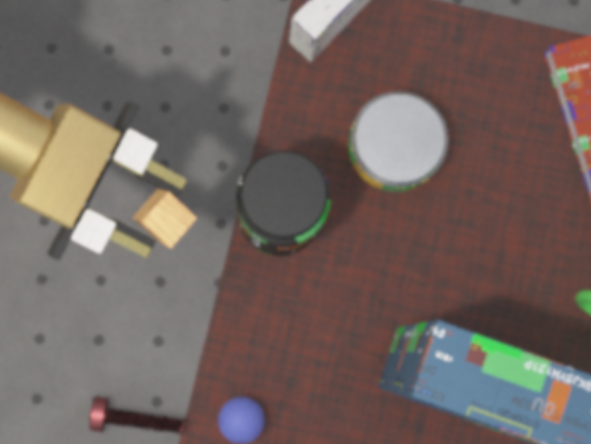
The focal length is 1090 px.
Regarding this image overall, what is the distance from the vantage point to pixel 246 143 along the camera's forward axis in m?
0.992

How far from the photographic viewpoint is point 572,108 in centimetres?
98.8

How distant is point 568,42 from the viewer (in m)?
0.996

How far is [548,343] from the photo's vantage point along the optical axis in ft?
3.215

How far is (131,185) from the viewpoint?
98.3cm

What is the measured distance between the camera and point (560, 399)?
30.06 inches

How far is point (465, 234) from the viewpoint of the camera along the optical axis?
989 mm

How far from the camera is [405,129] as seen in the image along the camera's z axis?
3.159 ft

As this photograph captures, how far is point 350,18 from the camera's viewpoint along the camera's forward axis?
3.279 feet
